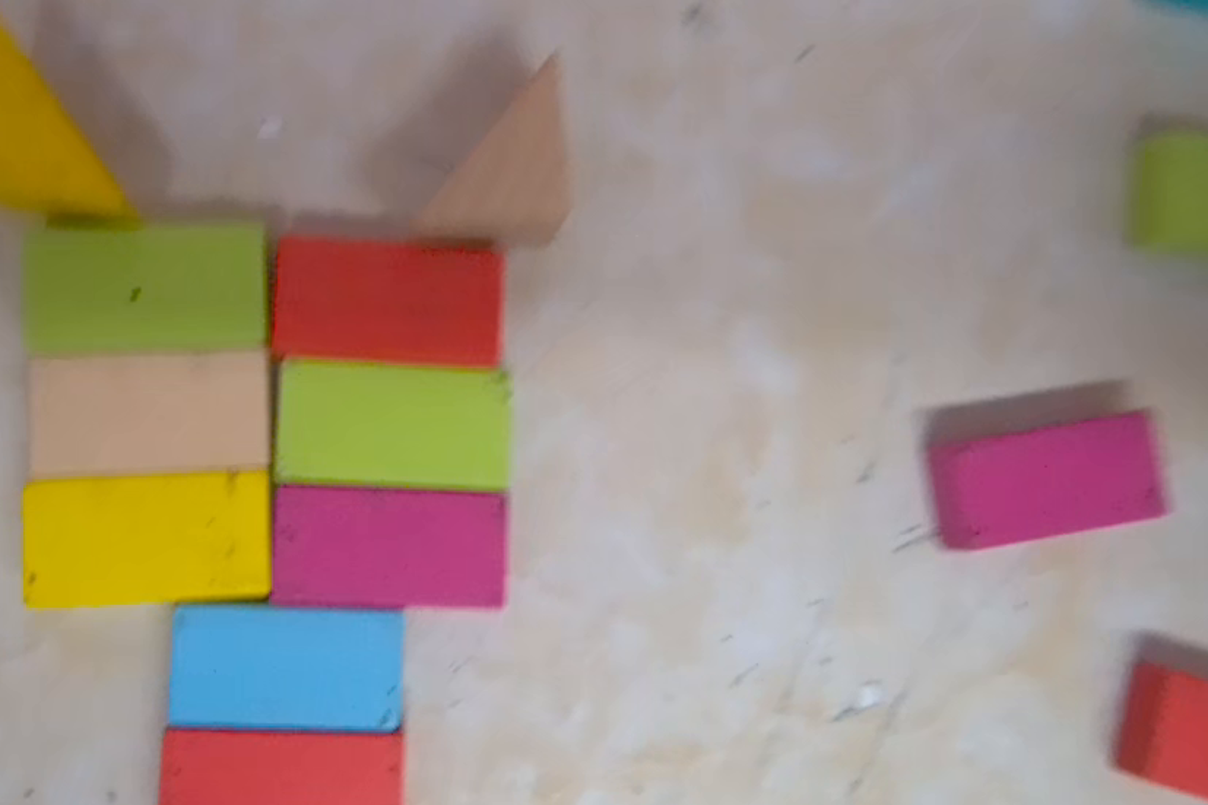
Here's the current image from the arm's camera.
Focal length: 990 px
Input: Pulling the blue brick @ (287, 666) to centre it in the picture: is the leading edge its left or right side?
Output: right
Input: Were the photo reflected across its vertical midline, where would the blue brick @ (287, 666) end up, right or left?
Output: right
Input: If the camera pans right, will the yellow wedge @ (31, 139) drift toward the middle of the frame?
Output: no
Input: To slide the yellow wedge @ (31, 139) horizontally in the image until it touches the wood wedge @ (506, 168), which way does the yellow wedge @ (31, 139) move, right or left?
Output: right
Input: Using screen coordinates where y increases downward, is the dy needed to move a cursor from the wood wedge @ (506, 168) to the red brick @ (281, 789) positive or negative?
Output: positive
